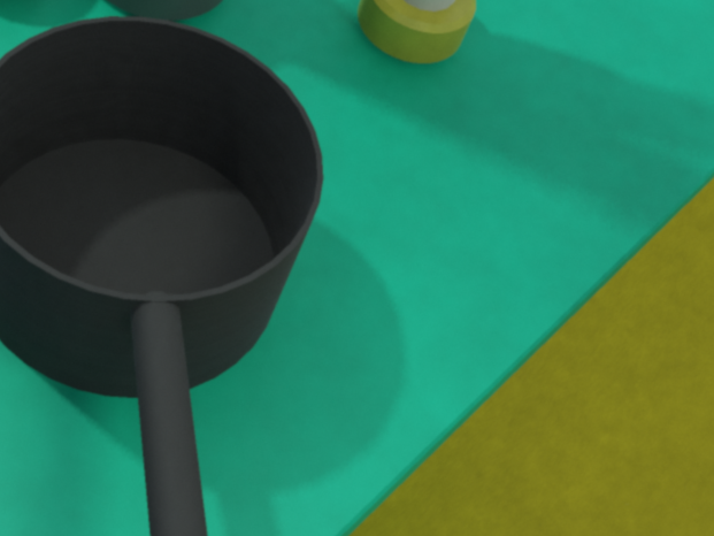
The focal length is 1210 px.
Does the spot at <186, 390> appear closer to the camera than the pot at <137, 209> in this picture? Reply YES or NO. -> YES
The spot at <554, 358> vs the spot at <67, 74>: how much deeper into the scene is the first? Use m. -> 0.959 metres
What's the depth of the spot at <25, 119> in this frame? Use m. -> 0.624 metres
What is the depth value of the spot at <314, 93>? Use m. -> 0.742 metres
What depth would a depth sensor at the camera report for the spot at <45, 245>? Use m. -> 0.629 metres
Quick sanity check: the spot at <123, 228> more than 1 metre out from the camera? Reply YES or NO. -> NO
